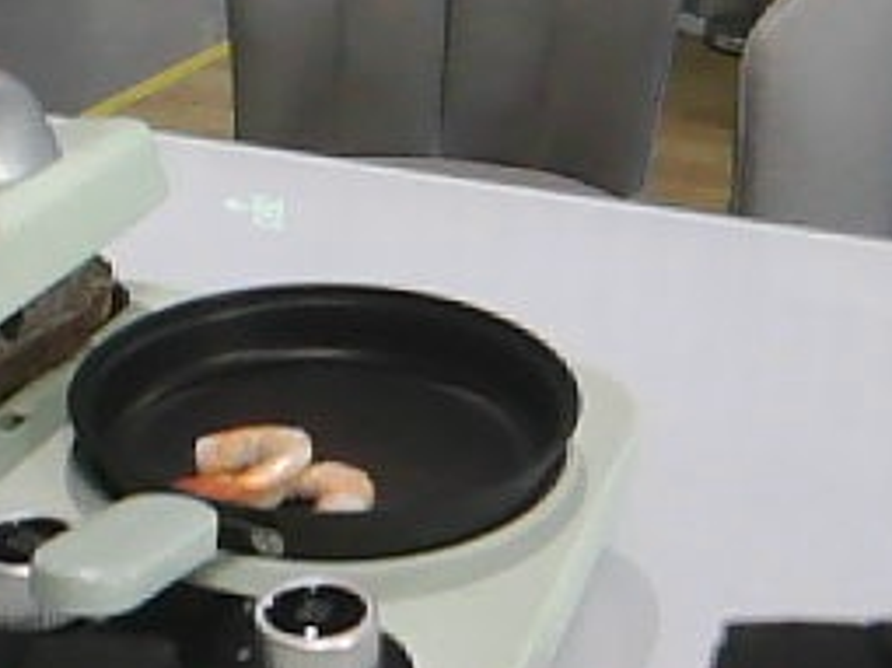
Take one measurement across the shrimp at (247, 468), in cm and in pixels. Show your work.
Physical span ≈ 3.5 cm
Opposite edges: (197, 468), (306, 468)
Span in the image = 306 − 197 = 109 px
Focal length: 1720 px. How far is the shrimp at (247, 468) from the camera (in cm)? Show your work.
Depth = focal length × physical span / span in the image = 1720 × 3.5 / 109 = 55.2 cm
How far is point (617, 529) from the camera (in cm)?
62.1
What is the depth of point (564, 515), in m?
0.514
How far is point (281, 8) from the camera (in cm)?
176.8
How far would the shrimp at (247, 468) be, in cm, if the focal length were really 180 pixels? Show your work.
Depth = focal length × physical span / span in the image = 180 × 3.5 / 109 = 5.8 cm
